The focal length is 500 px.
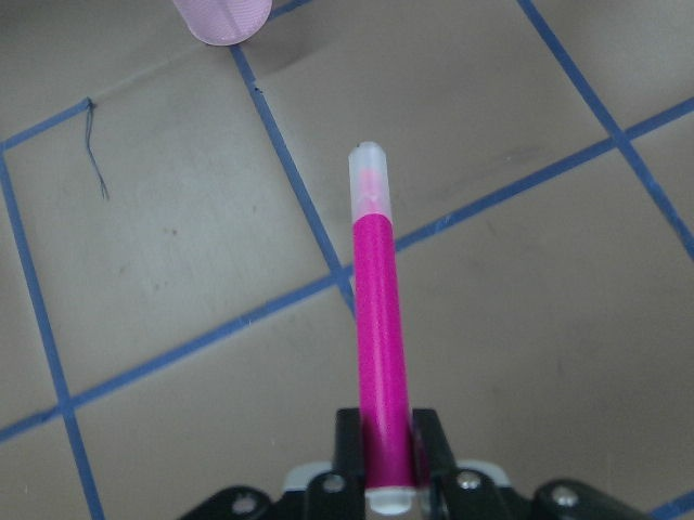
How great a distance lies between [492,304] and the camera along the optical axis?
0.372 metres

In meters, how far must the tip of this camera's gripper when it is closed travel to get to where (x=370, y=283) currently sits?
0.053

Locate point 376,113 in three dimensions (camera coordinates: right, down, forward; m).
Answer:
(0.023, -0.122, 0.419)

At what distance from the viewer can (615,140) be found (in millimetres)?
386

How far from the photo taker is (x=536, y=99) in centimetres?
40.3

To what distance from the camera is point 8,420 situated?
403 millimetres

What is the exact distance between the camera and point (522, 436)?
1.146 ft

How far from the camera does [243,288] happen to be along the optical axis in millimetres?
401

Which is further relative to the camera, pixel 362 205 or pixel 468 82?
pixel 468 82

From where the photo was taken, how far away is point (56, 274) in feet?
1.398

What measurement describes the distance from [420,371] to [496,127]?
0.201m

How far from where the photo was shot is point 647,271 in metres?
0.361

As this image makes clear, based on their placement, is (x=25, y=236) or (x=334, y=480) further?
(x=25, y=236)

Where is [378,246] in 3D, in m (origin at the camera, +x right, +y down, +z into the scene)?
(0.011, -0.005, 0.188)

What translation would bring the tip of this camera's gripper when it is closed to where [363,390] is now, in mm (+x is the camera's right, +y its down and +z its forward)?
(-7, -16, 0)

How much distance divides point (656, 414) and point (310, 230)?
0.279 meters

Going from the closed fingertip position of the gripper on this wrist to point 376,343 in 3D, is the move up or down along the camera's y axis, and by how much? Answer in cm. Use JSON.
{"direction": "up", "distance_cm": 3.0}

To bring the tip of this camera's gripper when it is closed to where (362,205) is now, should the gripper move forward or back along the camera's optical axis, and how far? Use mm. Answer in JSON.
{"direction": "forward", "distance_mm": 40}

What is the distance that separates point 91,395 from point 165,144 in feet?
0.712

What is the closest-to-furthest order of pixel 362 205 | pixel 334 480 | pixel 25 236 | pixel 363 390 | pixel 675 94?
1. pixel 334 480
2. pixel 363 390
3. pixel 362 205
4. pixel 675 94
5. pixel 25 236

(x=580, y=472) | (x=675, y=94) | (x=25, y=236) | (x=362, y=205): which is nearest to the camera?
(x=362, y=205)

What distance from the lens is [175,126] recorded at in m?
0.443

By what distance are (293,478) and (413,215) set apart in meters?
0.293

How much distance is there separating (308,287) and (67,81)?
308 mm

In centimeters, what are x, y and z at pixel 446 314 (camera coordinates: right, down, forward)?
(7.2, 4.1, 37.5)

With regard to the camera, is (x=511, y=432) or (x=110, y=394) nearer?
(x=511, y=432)

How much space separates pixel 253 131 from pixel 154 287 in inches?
6.07
